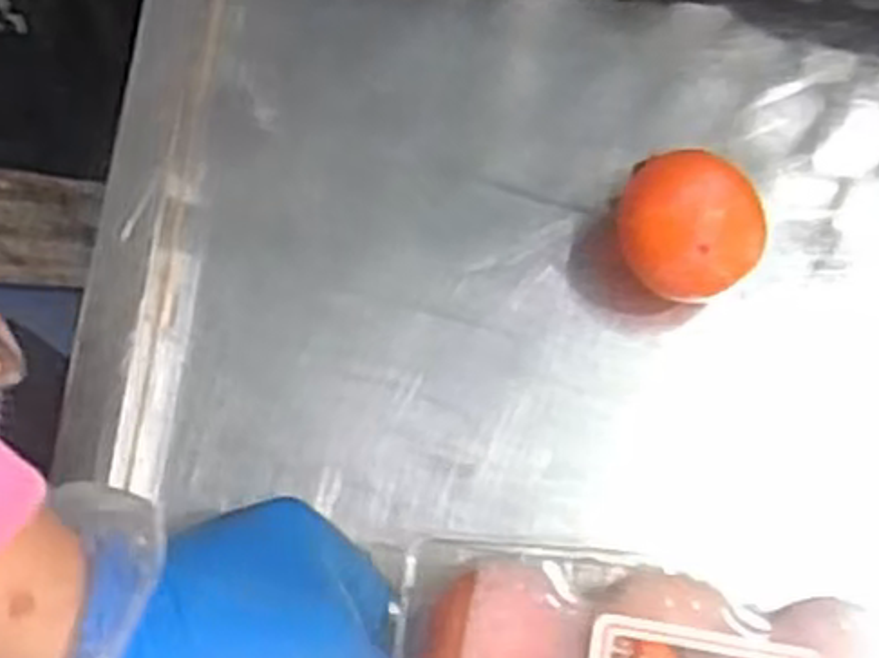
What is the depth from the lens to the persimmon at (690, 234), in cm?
39.6
